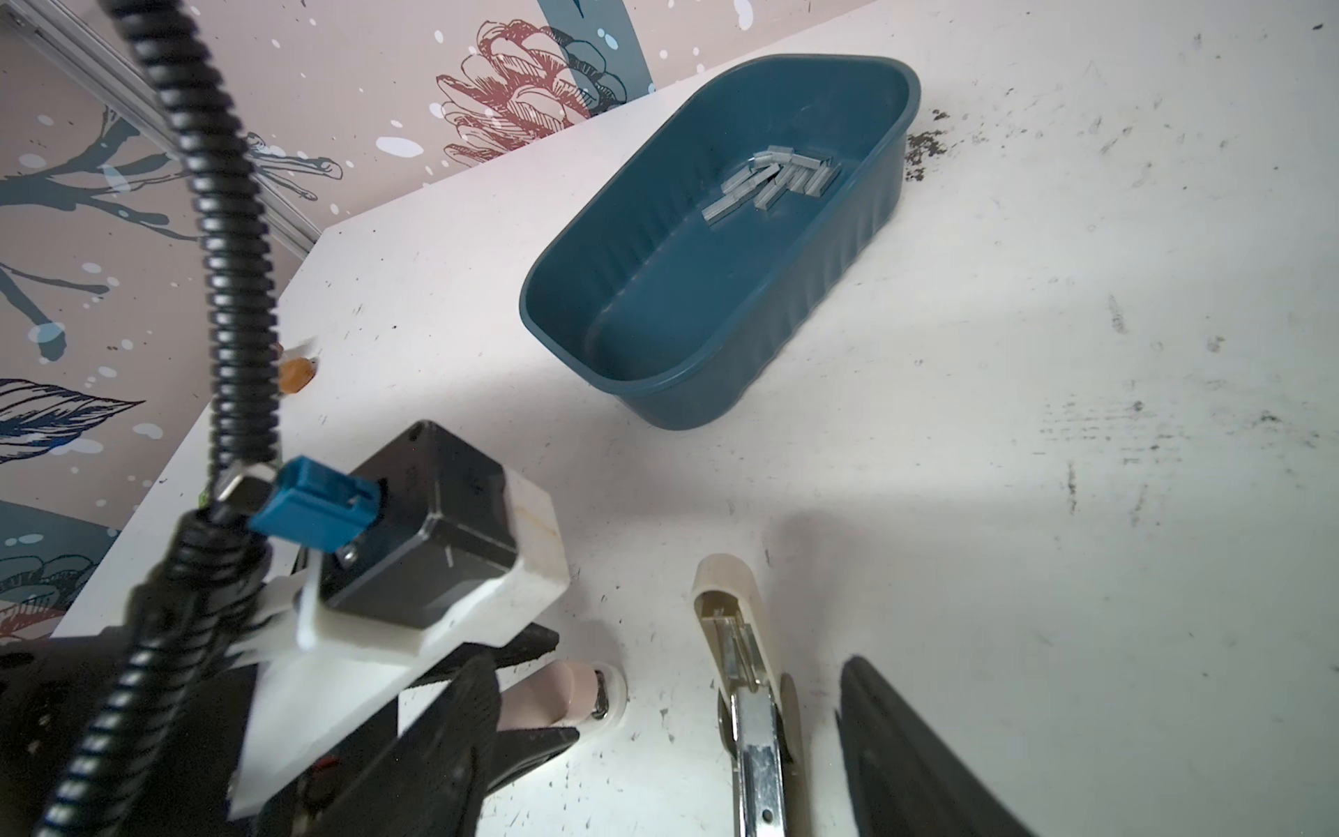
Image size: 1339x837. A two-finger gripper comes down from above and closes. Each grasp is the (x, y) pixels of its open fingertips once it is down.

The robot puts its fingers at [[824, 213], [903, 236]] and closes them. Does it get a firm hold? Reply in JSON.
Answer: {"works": true}

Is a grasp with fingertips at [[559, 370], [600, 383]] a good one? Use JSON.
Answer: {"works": false, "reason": "too_narrow"}

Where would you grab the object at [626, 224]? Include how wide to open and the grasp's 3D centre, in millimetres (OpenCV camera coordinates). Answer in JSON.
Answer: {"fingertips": [[559, 400], [597, 353]], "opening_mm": 36, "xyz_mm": [-54, -20, 287]}

